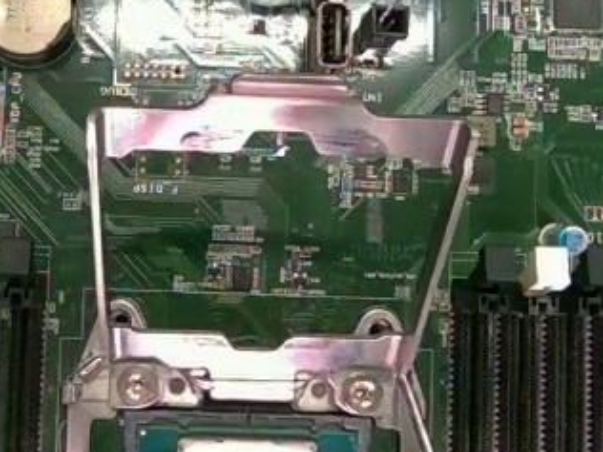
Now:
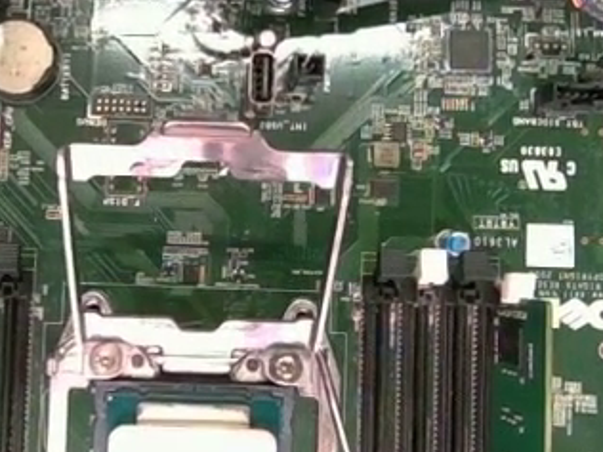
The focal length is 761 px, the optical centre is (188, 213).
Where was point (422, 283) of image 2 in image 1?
[536, 288]
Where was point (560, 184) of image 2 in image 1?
out of view
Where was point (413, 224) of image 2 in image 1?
[511, 216]
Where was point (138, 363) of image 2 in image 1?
[178, 388]
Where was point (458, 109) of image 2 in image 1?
[565, 77]
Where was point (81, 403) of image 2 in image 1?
[106, 438]
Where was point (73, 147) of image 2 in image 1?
[108, 113]
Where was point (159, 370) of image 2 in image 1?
[204, 398]
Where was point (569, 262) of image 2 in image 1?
out of view
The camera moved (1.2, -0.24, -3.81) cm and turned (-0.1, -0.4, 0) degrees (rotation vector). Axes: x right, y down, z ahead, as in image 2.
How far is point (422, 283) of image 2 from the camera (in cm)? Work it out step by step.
In image 1: (536, 288)
Lens distortion: small
With the camera's turn undone = (536, 288) rotated by (0.1, 0.4, 0) degrees = (542, 287)
Shift in x = 542 - 422 = 120 px
Pixels from centre = 542 - 188 = 354 px
Depth = (focal length * move right - pixels from centre * move ahead) / shift = (761 * 1.2 - 354 * (-3.81)) / 120 = (913.2 - (-1348.74)) / 120 = 2261.94 / 120 = 18.8 cm
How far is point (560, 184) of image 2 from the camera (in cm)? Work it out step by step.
In image 1: out of view, so can't triangulate
Depth by eye ≈ 20.4 cm
